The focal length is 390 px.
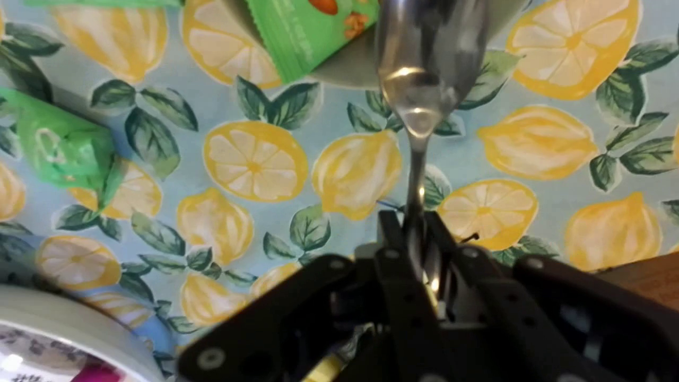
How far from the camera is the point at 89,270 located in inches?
15.16

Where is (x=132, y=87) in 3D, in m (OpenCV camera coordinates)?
(-0.140, -0.070, 0.261)

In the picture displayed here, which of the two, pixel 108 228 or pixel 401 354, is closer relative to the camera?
pixel 401 354

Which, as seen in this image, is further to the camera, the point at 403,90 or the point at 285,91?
the point at 285,91

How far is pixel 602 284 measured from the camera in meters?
0.111

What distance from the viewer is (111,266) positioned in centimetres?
38.1

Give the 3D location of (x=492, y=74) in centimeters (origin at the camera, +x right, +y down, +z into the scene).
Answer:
(9.5, -7.4, 24.6)

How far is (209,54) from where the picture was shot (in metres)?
0.245

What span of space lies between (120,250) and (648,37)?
43.7 centimetres

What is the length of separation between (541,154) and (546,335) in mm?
230

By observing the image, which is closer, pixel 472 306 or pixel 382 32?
pixel 472 306

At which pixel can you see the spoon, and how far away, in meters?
[432,59], 0.139 meters

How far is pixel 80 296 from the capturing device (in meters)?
0.403

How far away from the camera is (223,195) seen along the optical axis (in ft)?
1.039

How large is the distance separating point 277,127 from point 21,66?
16.9 cm

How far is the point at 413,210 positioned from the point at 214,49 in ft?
0.542

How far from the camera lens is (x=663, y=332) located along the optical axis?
0.091 meters

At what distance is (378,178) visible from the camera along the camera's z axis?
300mm
